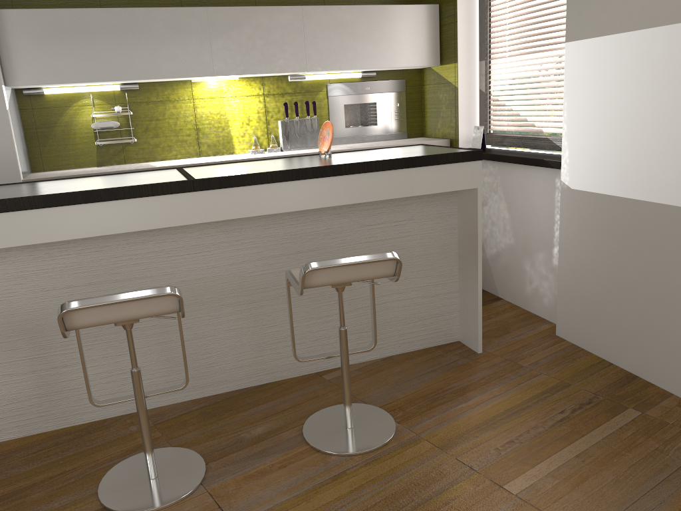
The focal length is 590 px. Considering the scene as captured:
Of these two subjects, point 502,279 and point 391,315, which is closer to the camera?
point 391,315

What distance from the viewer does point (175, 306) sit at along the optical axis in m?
2.07

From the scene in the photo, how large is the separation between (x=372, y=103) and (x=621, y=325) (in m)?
2.58

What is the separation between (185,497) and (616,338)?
2225 millimetres

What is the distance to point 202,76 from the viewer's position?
12.8 ft

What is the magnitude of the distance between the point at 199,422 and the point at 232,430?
20cm

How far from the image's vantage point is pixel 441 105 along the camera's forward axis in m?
4.56

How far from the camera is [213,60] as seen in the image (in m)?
3.89

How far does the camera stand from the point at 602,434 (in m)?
2.48

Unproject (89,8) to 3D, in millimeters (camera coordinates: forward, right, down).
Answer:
(3583, -1525, -1497)

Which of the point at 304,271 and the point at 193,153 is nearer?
the point at 304,271

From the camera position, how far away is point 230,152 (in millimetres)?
4393

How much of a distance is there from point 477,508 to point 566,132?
6.66ft

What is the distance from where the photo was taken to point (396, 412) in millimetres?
2763

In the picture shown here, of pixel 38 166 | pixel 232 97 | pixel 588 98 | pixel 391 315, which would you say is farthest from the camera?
pixel 232 97

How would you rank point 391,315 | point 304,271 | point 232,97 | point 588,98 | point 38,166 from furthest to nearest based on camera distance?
point 232,97, point 38,166, point 391,315, point 588,98, point 304,271

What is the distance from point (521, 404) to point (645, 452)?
0.56 metres

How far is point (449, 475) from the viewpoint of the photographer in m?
2.28

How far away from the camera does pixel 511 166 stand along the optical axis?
3.85 metres

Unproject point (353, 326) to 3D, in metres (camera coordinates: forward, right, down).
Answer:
(3.24, 0.07, 0.39)

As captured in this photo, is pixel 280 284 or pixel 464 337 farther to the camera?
pixel 464 337

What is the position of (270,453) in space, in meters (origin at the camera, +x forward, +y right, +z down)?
(2.50, -0.30, 0.84)

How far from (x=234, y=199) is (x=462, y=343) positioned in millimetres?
1637
